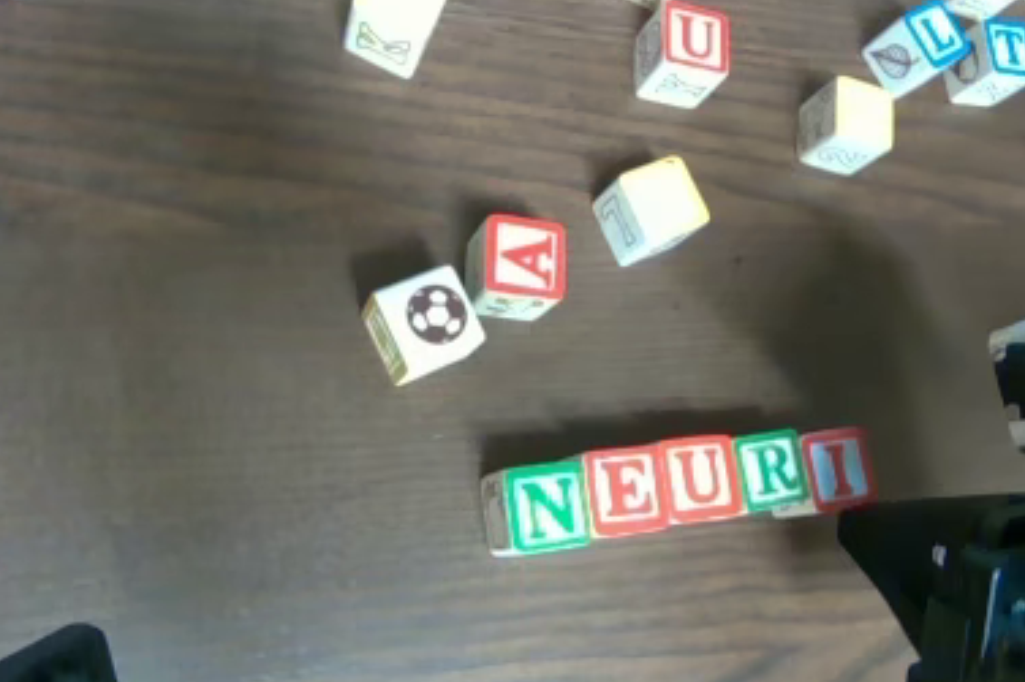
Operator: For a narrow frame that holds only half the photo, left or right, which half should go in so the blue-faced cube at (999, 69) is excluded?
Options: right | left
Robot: left
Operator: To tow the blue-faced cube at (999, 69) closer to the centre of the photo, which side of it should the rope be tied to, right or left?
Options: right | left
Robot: left
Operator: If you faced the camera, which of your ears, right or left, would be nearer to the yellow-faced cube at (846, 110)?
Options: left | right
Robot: left
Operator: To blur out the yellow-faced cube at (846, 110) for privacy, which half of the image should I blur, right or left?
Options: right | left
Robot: right
